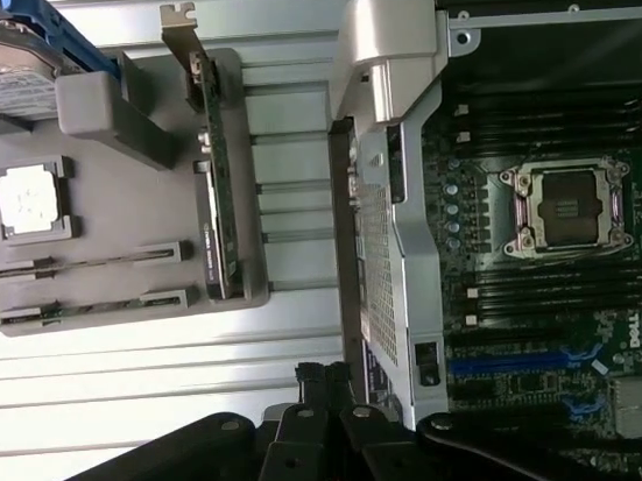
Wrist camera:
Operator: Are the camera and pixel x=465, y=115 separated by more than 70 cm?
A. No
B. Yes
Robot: A. No
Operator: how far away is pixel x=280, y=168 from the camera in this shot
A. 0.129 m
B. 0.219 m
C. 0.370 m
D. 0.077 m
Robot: C. 0.370 m
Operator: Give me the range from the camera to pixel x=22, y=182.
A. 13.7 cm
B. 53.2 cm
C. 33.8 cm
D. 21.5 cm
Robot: C. 33.8 cm
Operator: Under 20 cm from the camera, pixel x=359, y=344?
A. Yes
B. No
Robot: B. No
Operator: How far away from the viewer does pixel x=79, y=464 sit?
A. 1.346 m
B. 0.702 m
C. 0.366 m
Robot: C. 0.366 m
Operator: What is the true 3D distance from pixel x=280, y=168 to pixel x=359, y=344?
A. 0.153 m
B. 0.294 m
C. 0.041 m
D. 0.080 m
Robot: A. 0.153 m
